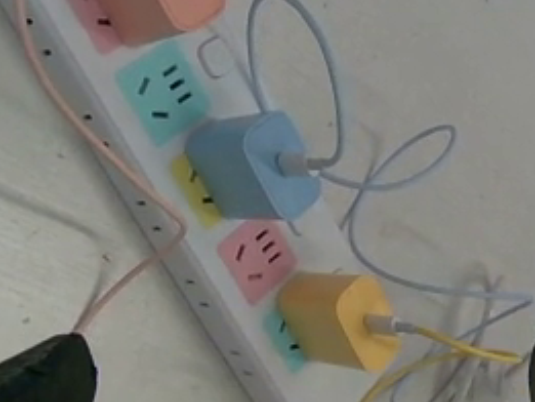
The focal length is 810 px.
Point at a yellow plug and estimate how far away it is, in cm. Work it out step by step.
Location: (326, 308)
Opposite edges: (340, 275), (340, 364)
Size in pixels = 364 − 275 = 89 px
True size ≈ 4.2 cm
Depth = focal length × true size / size in pixels = 810 × 4.2 / 89 = 38.2 cm
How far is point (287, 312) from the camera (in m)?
0.37
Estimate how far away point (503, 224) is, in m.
0.54
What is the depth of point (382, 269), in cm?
46.4
